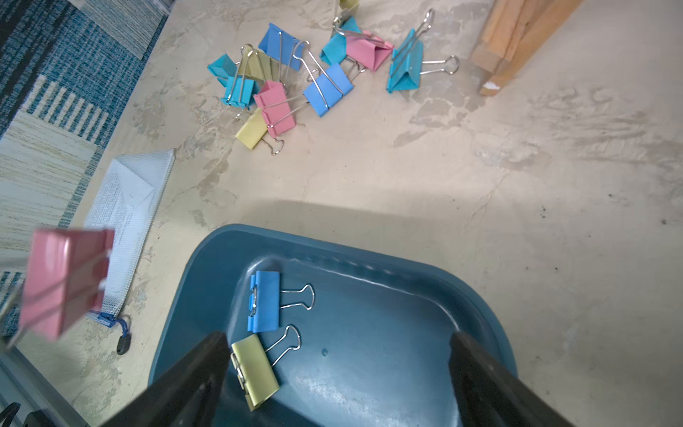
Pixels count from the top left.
Operator: Do you know how far the fingertips are from the blue clip at x=278, y=42? Use a full sentence.
Robot: The blue clip at x=278, y=42 lies roughly 0.330m from the fingertips.
Operator: Should the TCP slide left or right to align with the pale yellow folding binder clip at x=257, y=378? Use a full sentence.
Robot: Horizontally, the pale yellow folding binder clip at x=257, y=378 is offset from the gripper to the left.
Operator: Suppose you drive the end effector forward by 0.08m. Would you still come up short of the pale yellow folding binder clip at x=257, y=378?
Robot: no
